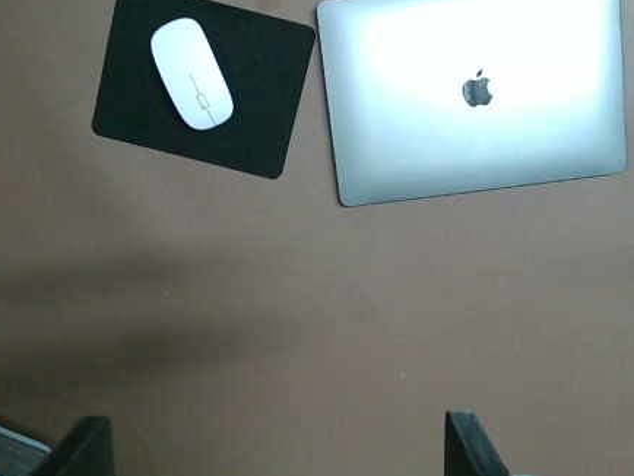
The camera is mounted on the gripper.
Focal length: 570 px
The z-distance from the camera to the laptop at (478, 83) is 22.5 in.
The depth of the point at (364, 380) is 25.4 in.
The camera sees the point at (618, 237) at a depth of 23.9 in.
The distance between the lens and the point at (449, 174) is 23.3 in.
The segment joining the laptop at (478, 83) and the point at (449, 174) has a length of 3.8 in.
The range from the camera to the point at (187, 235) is 24.1 in.
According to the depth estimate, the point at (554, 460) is 26.0 in from the camera.
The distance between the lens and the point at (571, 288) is 24.4 in.
